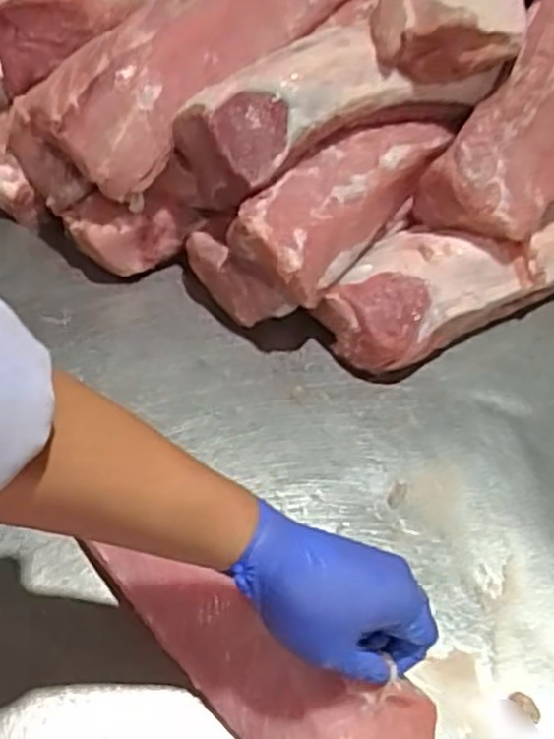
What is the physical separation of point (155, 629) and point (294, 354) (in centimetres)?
32.1

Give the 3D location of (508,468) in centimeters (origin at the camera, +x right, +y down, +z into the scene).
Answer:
(19.3, 8.7, 65.5)

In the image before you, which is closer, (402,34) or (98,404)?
(98,404)

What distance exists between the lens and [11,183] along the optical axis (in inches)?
32.83

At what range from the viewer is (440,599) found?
22.53 inches

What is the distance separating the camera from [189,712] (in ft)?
1.634

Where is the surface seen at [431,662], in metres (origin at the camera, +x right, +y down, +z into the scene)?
(0.113, 0.214, 0.536)

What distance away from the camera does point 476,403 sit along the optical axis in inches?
27.63

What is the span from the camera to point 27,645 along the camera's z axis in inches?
20.47

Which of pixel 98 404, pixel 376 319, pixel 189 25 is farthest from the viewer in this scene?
pixel 189 25

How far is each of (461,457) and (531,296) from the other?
19.8 centimetres

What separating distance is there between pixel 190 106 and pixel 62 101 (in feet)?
0.399

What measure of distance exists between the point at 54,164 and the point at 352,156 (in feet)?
0.991

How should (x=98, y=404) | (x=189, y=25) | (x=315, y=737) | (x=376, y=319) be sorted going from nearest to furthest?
(x=98, y=404) → (x=315, y=737) → (x=376, y=319) → (x=189, y=25)

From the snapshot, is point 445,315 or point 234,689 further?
point 445,315

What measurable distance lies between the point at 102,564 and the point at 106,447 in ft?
0.661

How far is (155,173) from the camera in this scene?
0.744 m

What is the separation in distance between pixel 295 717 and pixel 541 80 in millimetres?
597

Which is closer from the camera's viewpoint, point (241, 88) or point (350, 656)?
point (350, 656)

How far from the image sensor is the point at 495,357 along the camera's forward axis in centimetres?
74.5

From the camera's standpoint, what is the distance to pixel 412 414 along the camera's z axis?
69.1cm

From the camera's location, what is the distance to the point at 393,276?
71.0 centimetres

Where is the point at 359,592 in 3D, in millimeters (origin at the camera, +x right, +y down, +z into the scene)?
(46, 125, 413)
